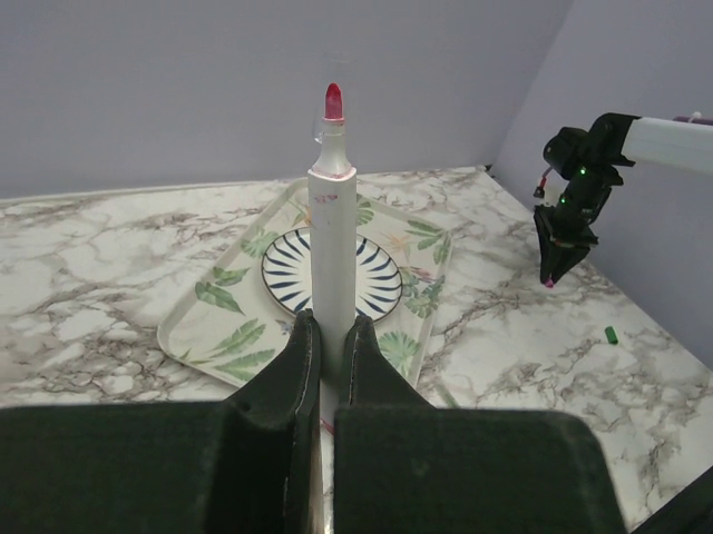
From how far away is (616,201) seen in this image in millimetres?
831

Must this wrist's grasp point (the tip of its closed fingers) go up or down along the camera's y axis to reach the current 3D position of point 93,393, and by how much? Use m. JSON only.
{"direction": "down", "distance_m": 0.106}

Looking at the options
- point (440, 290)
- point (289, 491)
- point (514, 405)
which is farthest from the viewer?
point (440, 290)

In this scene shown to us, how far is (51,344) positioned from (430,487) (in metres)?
0.564

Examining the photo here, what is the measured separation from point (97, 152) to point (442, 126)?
63.7 centimetres

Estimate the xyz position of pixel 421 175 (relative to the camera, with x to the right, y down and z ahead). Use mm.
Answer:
(135, -211, 945)

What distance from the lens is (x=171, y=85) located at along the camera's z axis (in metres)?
0.623

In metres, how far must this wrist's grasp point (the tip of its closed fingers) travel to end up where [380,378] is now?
0.059

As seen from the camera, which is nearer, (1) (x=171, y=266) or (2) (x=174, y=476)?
(2) (x=174, y=476)

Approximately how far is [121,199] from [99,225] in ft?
0.225

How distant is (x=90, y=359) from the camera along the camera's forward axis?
0.471 meters

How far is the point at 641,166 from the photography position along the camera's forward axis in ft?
2.568

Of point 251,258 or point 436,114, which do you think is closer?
point 251,258

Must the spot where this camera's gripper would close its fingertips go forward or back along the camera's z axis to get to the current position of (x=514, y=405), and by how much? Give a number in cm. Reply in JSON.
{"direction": "forward", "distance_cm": 40.7}

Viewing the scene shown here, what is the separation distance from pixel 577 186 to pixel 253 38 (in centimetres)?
53.3

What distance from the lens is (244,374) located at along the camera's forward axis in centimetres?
49.8

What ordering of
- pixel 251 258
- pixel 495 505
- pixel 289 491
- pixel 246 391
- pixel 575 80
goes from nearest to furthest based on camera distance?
pixel 495 505 < pixel 289 491 < pixel 246 391 < pixel 251 258 < pixel 575 80

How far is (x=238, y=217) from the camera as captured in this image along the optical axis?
2.306 ft

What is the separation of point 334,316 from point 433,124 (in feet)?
2.779

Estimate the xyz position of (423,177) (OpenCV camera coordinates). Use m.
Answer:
(0.139, -0.206, 0.944)

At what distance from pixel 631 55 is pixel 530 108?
0.717 ft

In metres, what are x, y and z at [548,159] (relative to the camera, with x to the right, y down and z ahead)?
(0.317, -0.189, 0.727)

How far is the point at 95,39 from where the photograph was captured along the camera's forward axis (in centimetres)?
54.7

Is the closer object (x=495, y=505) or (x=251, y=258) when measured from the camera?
(x=495, y=505)

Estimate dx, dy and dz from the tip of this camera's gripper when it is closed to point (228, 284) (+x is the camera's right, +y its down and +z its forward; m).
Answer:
(-0.170, -0.003, 0.439)

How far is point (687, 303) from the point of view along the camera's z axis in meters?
0.753

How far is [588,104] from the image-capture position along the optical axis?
0.848m
